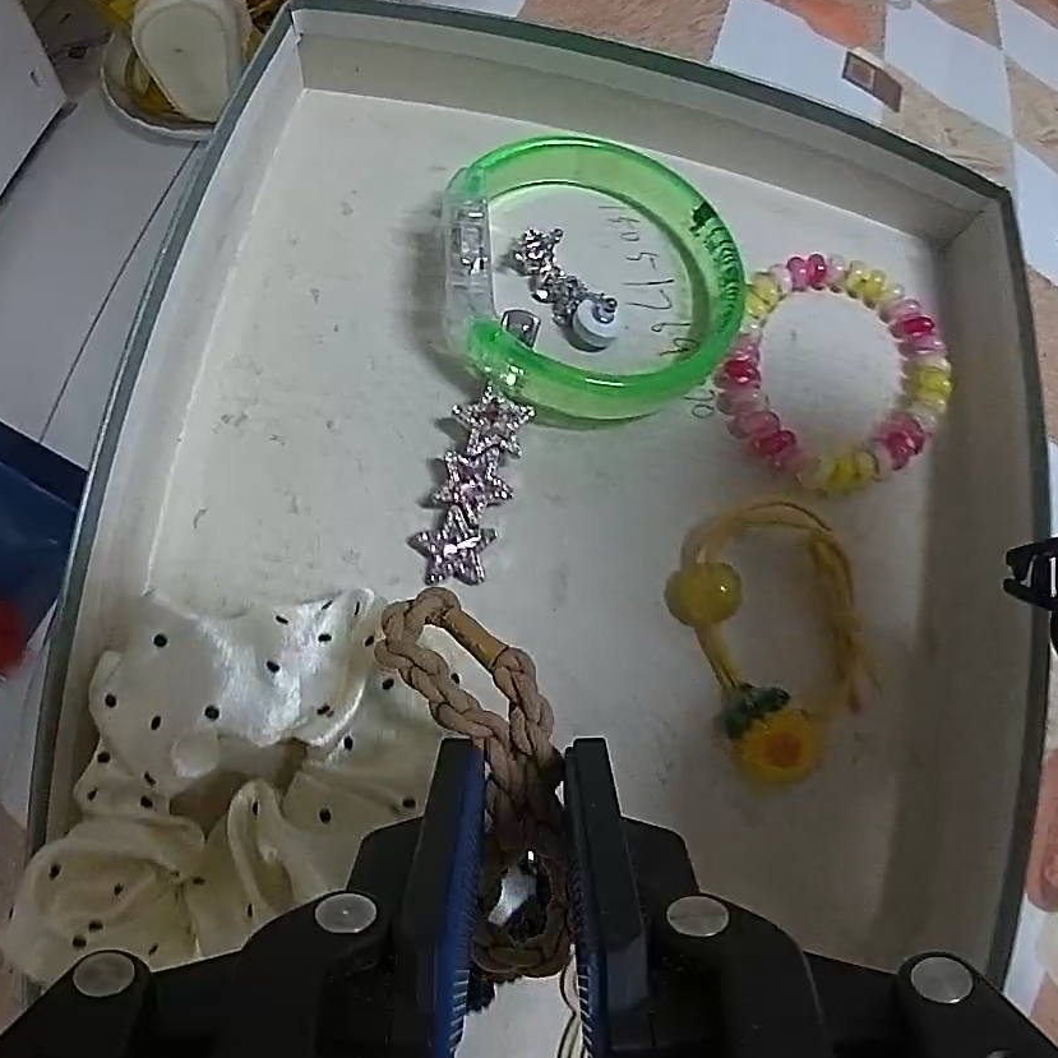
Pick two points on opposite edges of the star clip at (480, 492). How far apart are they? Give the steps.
True size ≈ 1.7 cm
Endpoints: (436, 480), (510, 501)
Size in the image = sqrt((510 - 436)^2 + (501 - 480)^2) = 77 px
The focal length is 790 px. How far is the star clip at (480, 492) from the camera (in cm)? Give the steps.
Depth = focal length * true size / size in the image = 790 * 1.7 / 77 = 17.4 cm
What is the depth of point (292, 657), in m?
0.137
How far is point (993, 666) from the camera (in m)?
0.172
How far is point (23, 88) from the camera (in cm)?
66.3
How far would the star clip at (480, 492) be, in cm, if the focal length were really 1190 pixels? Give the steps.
Depth = focal length * true size / size in the image = 1190 * 1.7 / 77 = 26.3 cm
